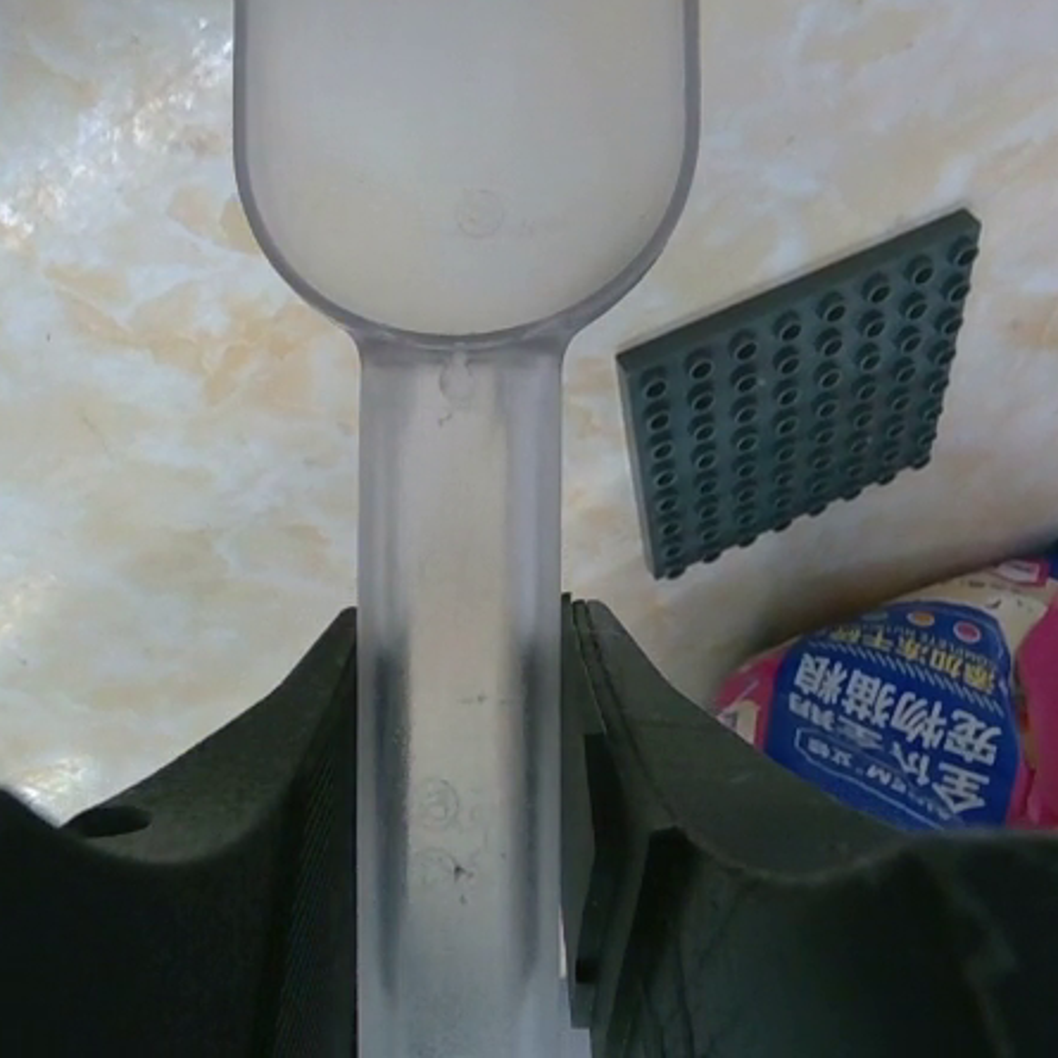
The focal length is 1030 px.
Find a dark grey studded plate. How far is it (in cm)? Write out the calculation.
Pixel: (783, 398)
Edge pixels: (634, 470), (960, 331)
Span in pixels = √((960 − 634)² + (470 − 331)²) = 354 px
Real span ≈ 12.7 cm
Depth = focal length × real span ÷ span in pixels = 1030 × 12.7 ÷ 354 = 37.0 cm
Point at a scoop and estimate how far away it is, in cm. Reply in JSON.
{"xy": [462, 48], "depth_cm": 11.7}
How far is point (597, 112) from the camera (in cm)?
12.1
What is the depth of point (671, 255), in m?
0.307
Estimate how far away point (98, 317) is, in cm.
25.5
